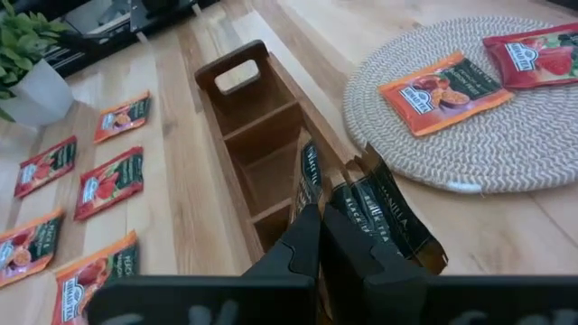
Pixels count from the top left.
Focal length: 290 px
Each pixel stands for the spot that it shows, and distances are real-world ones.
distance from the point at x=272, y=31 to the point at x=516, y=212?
approximately 34.6 centimetres
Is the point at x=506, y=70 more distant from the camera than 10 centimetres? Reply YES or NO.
YES
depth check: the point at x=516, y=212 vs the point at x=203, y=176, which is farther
the point at x=203, y=176
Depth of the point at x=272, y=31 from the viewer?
approximately 39.9 centimetres
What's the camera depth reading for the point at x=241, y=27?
approximately 43.3 centimetres
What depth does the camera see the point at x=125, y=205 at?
approximately 27.9 centimetres
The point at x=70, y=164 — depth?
approximately 34.3 centimetres
